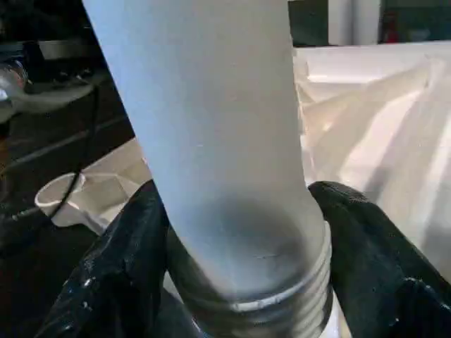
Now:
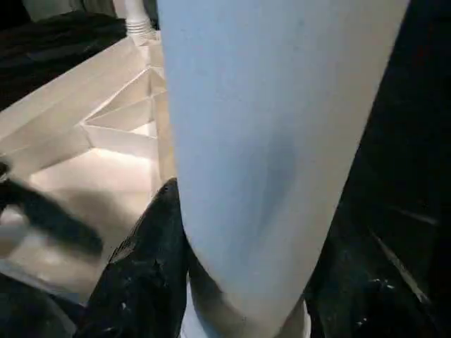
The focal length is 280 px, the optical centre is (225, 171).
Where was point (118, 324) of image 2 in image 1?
on the gripper
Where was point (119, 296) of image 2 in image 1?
on the gripper
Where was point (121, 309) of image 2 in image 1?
on the gripper
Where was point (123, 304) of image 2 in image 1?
on the gripper
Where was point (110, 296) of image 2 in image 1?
on the gripper
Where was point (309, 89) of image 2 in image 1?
out of view
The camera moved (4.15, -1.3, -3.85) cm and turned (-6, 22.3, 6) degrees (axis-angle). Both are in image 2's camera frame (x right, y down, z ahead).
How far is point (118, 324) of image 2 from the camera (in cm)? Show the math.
Same point in image 1: it moves with the camera, so can't triangulate
Depth by eye ≈ 4.8 cm
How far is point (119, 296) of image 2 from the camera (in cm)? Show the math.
Same point in image 1: it moves with the camera, so can't triangulate
Depth by eye ≈ 5.1 cm
